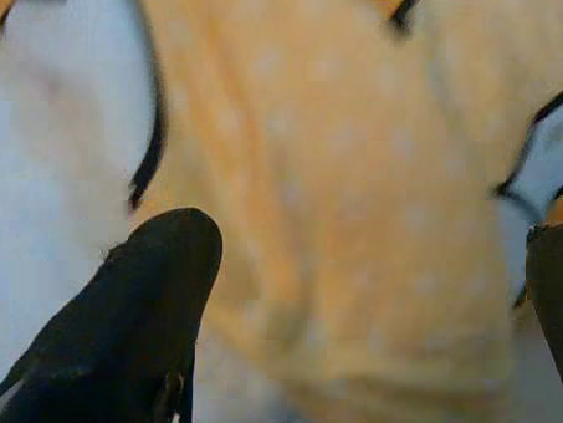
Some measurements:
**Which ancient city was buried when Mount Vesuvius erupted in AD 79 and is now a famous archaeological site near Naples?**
Pompeii was buried by the eruption of Mount Vesuvius in AD 79.

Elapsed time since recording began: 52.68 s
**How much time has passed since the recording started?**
52.68 s

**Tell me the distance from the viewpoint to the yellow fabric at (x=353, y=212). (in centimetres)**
19.8 cm

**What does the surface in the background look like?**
A pale, whitish surface

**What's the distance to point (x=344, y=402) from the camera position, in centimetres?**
20.4 cm

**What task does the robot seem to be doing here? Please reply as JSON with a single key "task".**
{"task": "handling a piece of cloth"}

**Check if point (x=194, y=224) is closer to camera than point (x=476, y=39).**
yes

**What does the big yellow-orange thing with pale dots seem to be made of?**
It seems to be made of soft fabric.

